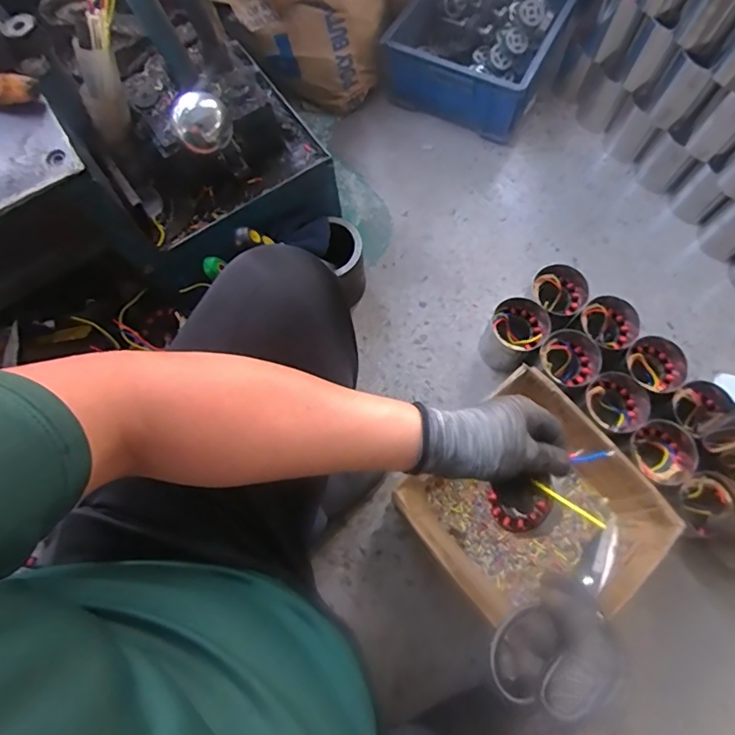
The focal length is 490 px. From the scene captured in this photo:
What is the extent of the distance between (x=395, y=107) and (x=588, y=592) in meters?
0.948

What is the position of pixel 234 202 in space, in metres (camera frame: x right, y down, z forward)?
(-0.191, -0.239, 0.699)

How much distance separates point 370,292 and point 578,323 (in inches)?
14.64

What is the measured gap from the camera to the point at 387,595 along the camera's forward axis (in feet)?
2.598

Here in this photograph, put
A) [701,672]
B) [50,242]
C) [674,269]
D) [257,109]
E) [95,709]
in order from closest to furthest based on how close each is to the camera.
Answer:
[95,709]
[50,242]
[257,109]
[701,672]
[674,269]

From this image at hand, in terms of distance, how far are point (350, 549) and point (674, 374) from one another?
58.3cm

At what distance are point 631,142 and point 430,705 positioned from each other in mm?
1038

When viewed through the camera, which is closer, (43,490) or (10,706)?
(10,706)

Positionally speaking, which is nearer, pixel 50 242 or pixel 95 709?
pixel 95 709

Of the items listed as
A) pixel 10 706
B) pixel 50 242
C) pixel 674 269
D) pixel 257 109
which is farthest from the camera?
pixel 674 269

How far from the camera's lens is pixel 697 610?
0.735m

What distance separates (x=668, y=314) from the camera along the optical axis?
88.2 cm

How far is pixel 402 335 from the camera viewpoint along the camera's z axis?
895 millimetres

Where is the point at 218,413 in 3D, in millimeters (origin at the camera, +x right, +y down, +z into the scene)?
(-102, 31, 341)

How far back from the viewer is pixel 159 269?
27.39 inches

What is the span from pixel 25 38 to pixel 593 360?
0.847 meters

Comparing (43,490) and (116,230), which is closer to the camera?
(43,490)

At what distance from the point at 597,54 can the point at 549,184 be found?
0.248 metres

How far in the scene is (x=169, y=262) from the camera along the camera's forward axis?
70.0cm

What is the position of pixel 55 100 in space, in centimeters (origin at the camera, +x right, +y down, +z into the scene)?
(-34.7, -29.8, 53.7)

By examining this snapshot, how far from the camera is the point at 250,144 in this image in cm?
66.0

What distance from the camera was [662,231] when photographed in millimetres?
931

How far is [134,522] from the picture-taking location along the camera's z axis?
1.427 ft
